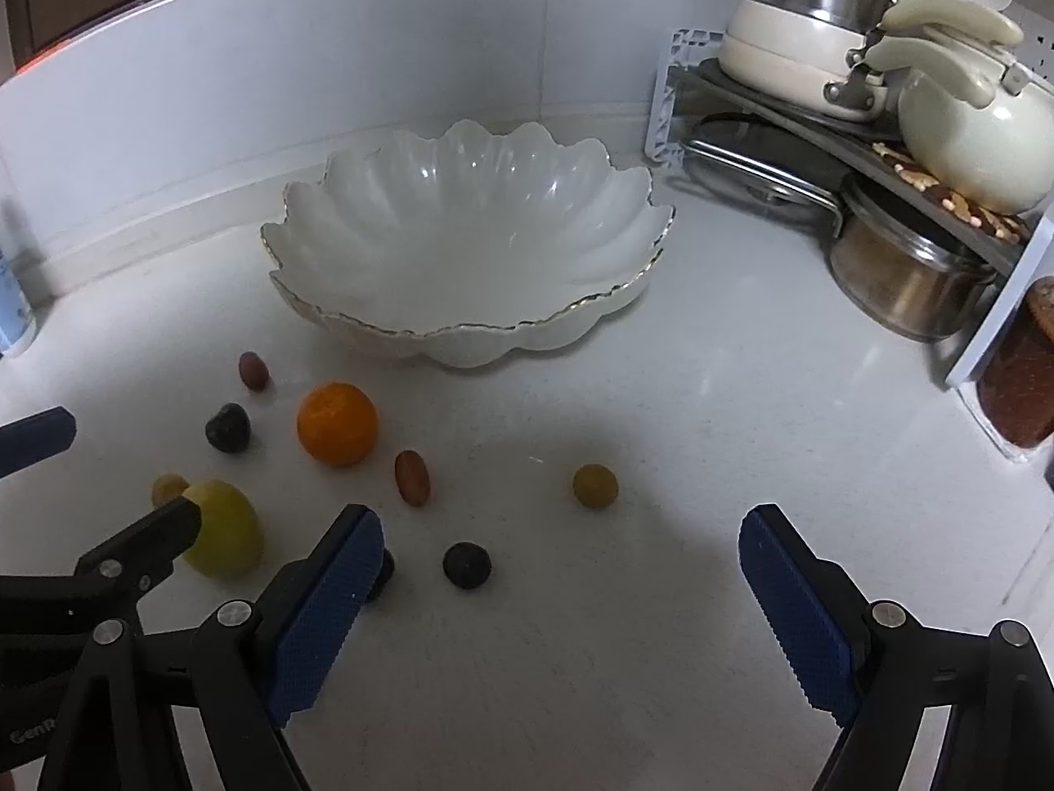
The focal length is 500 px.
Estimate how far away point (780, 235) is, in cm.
46.0
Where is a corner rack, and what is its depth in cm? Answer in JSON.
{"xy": [884, 163], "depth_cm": 31.8}
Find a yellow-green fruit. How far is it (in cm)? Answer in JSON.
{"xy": [226, 531], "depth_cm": 18.4}
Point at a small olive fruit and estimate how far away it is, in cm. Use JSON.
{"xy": [594, 486], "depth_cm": 24.0}
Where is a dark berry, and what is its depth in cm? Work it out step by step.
Position in the image: (467, 564)
Edge pixels: (449, 547), (485, 583)
Span in pixels = sqrt((485 - 449)**2 + (583 - 547)**2) = 51 px
Real span ~ 2.3 cm
Distance = focal length * real span / span in pixels = 500 * 2.3 / 51 = 22.5 cm
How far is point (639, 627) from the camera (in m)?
0.206
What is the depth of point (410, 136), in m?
0.403
